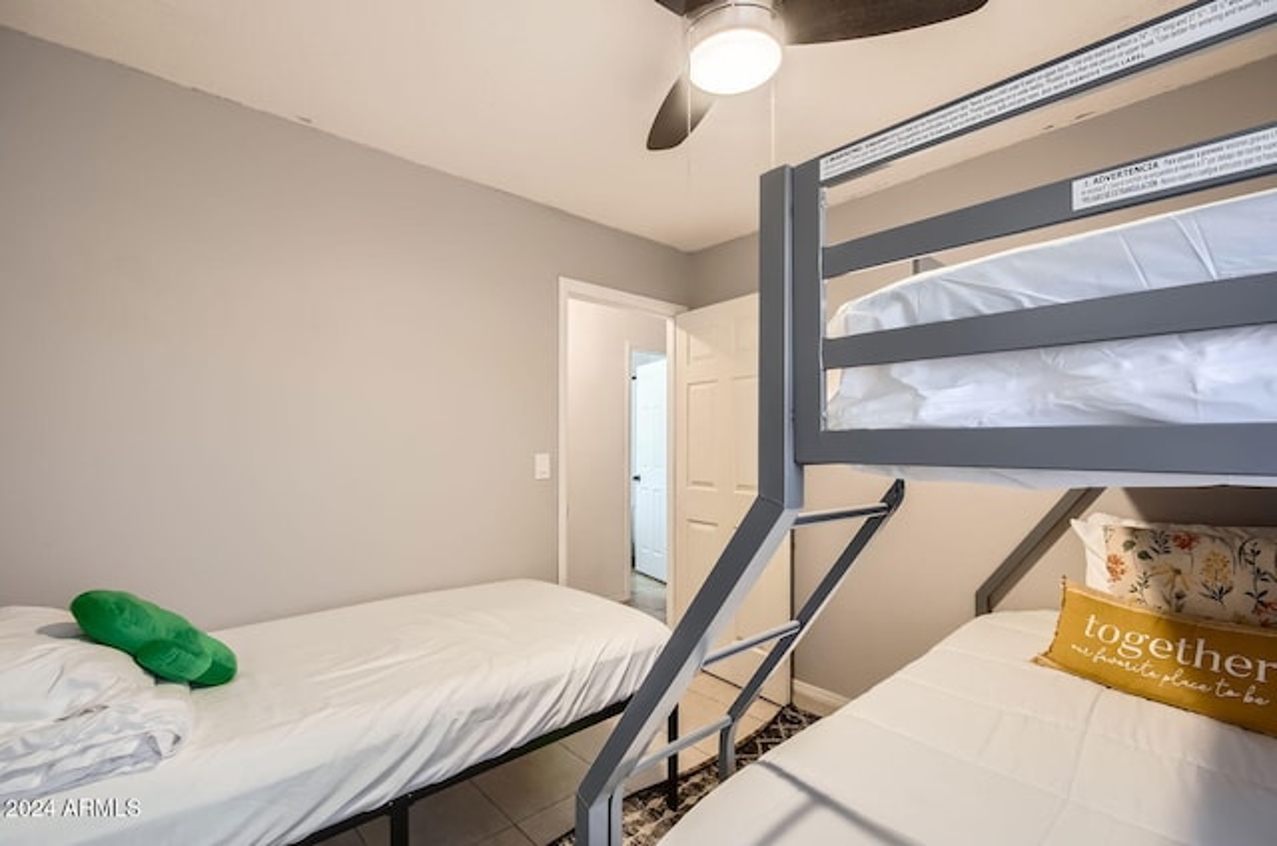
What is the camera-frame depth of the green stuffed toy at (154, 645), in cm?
130.3
